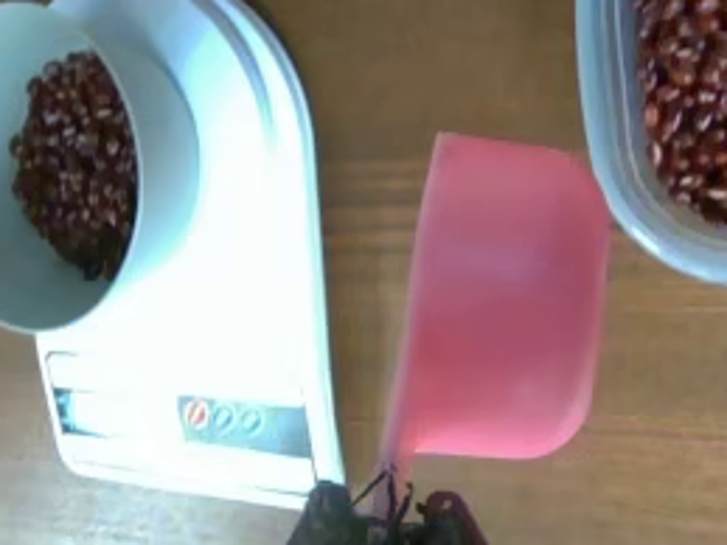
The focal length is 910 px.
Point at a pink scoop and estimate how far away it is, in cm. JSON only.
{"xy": [515, 220], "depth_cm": 11.5}
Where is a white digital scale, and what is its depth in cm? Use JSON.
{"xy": [183, 375], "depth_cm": 38.7}
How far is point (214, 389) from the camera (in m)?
0.382
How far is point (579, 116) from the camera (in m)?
0.322
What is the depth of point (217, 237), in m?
0.353
